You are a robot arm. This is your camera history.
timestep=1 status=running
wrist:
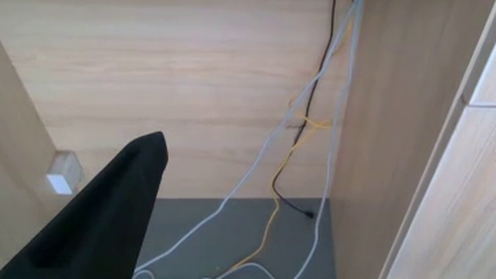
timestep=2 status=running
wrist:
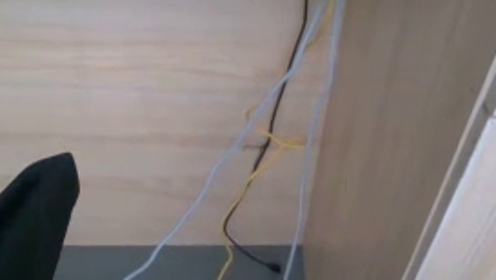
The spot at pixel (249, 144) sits 116.8 centimetres from the camera.
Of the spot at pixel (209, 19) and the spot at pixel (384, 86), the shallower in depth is the spot at pixel (384, 86).
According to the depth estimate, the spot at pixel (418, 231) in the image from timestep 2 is 56.7 centimetres from the camera.
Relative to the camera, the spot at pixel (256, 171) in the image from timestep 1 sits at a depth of 130.4 centimetres.
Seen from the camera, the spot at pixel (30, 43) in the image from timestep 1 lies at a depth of 104.8 centimetres.
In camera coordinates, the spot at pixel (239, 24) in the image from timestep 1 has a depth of 96.9 centimetres.
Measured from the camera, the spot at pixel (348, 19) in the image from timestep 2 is 90.3 centimetres away.
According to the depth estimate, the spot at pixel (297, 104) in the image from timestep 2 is 109.0 centimetres from the camera.
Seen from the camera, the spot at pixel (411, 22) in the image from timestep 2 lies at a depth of 62.9 centimetres.
